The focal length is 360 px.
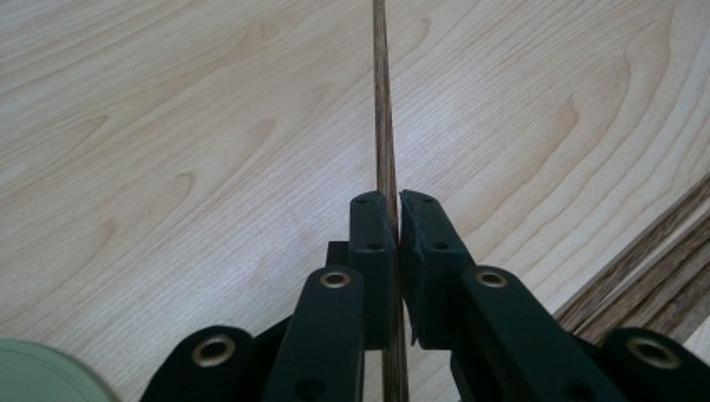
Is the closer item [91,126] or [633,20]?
[91,126]

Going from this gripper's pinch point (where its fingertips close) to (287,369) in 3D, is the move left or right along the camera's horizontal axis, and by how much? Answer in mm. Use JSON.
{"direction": "left", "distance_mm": 19}

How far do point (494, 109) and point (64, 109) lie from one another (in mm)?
235

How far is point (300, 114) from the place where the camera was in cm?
19.6

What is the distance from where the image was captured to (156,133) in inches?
7.52

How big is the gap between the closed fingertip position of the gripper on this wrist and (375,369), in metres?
0.063

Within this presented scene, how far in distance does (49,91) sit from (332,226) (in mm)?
182

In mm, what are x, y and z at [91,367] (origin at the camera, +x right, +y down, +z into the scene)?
(-105, 66, 144)

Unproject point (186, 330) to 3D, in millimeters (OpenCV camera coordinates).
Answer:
(-70, 54, 150)

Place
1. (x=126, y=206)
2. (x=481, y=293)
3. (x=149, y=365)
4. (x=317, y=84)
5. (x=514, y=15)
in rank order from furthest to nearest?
(x=514, y=15), (x=317, y=84), (x=126, y=206), (x=149, y=365), (x=481, y=293)

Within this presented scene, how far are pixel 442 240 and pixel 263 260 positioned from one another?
10.2 cm

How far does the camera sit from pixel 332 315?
62 mm

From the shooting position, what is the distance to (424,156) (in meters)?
0.184

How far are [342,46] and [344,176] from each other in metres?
0.089

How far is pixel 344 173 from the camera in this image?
7.09 inches

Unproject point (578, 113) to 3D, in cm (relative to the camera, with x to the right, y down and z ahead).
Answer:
(12.0, -4.8, 19.4)

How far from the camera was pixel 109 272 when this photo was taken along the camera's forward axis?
0.526 feet

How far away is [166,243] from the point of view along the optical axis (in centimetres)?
16.6

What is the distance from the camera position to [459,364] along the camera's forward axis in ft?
0.240

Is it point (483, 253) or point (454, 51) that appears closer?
point (483, 253)

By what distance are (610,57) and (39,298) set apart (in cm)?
31.7

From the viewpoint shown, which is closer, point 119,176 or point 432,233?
point 432,233

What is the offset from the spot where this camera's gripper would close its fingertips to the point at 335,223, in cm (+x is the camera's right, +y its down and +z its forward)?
(-1.9, 0.3, 5.6)

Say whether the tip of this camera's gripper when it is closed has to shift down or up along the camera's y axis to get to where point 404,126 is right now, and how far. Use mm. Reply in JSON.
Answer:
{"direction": "up", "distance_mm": 47}

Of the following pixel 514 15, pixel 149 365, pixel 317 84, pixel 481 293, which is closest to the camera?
pixel 481 293

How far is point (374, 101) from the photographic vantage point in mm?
199

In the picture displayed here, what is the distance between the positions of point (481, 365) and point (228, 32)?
230 millimetres
